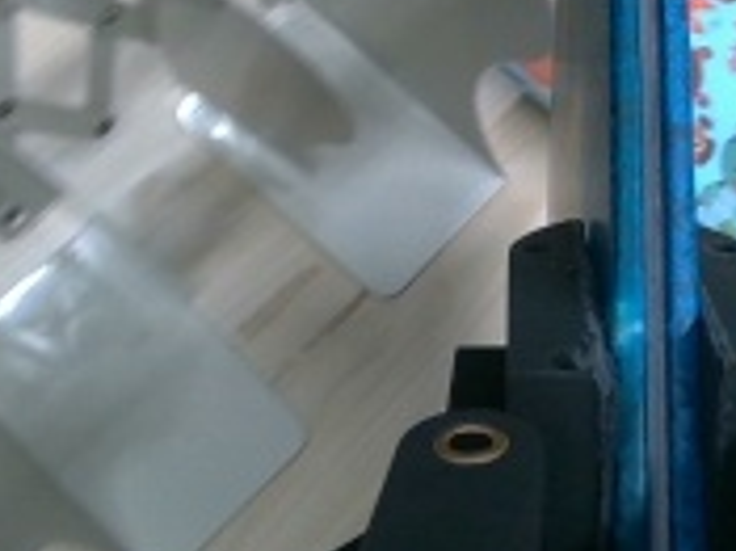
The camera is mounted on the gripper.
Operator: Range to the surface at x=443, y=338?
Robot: 418 millimeters
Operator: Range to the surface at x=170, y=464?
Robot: 406 millimeters
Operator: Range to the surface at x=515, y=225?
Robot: 431 millimeters
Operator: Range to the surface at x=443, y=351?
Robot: 417 millimeters
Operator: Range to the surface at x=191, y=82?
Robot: 416 millimeters
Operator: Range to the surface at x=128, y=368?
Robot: 417 millimeters
